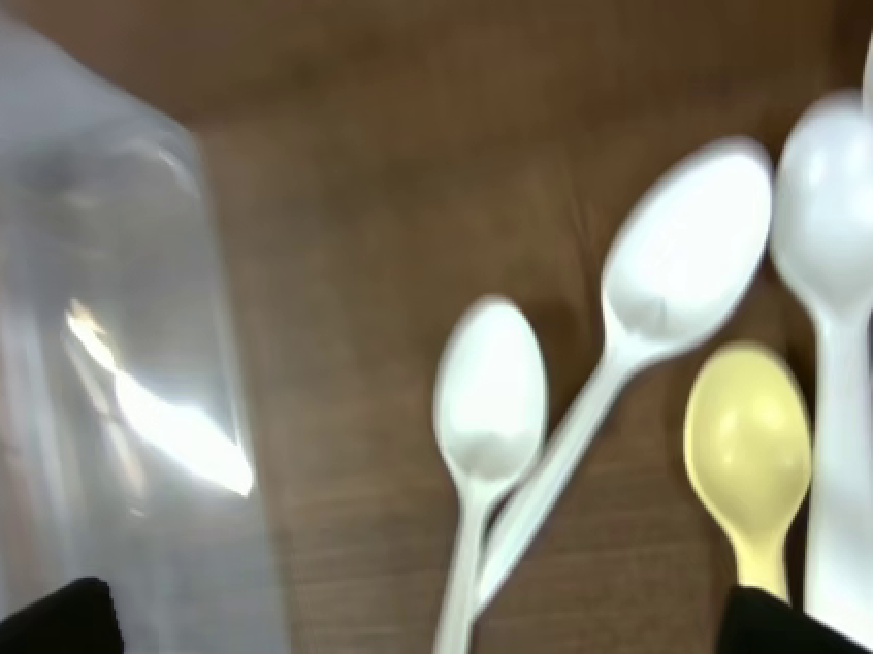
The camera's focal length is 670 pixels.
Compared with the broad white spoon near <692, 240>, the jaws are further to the left in the image.
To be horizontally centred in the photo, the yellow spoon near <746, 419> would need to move left.
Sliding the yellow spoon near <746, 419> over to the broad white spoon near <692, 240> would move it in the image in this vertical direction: up.
